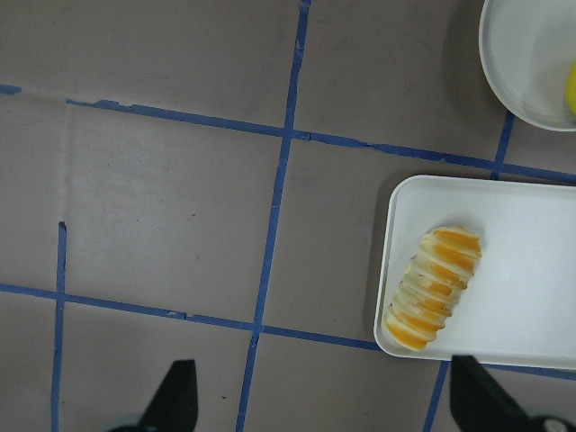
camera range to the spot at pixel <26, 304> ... 20.5 inches
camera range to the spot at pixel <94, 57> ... 17.8 inches
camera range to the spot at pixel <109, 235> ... 19.6 inches
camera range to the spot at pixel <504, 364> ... 20.1 inches
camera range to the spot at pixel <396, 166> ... 18.5 inches
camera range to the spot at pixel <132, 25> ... 17.6 inches
